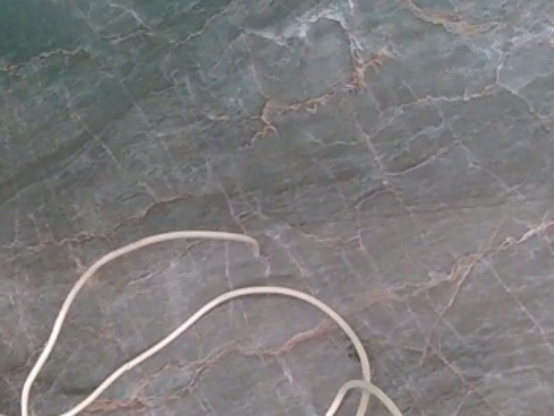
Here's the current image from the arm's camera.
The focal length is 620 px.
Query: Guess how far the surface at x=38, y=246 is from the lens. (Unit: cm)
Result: 20.1
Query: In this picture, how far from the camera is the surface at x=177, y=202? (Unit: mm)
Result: 193
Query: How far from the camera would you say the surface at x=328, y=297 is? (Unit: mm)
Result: 174
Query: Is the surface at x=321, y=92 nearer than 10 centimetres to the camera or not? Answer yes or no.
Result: No
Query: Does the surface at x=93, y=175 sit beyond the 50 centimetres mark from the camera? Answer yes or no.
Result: No
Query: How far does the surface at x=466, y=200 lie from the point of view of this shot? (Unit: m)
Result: 0.172
